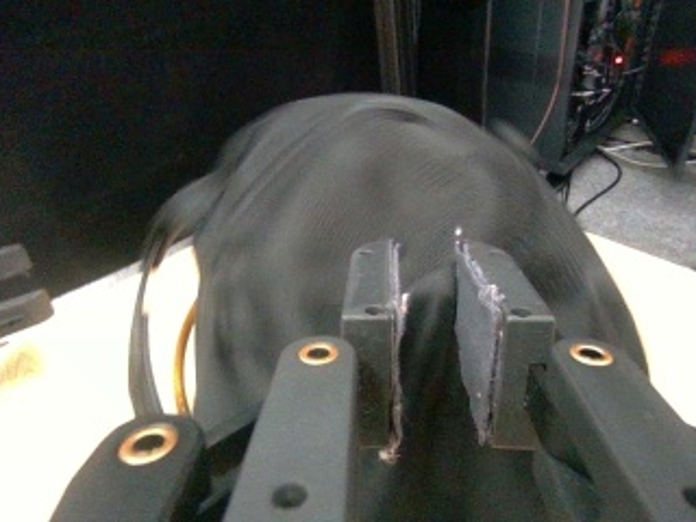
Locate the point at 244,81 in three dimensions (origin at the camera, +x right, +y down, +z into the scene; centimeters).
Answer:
(-27.1, -47.7, 127.3)

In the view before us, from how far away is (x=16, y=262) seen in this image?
0.434 m

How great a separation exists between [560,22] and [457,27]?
0.302m

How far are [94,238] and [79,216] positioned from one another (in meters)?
0.063

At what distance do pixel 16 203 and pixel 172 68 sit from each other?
443 millimetres

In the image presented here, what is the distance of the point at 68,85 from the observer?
99.4 cm

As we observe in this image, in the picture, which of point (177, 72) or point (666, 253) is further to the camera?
point (666, 253)

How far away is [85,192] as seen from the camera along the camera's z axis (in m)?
1.090

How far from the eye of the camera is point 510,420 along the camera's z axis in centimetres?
7.8

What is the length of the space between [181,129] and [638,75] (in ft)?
5.725

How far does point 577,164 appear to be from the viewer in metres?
1.836

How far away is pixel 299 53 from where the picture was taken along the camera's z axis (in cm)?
136.5

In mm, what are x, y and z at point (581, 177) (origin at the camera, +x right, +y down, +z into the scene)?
(904, -324, 1763)

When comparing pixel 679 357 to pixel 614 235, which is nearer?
pixel 679 357

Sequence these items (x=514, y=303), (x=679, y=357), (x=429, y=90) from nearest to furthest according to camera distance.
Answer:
(x=514, y=303)
(x=679, y=357)
(x=429, y=90)

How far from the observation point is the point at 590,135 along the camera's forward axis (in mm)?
1802

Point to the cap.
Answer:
(355,185)

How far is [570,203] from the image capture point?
5.388 feet
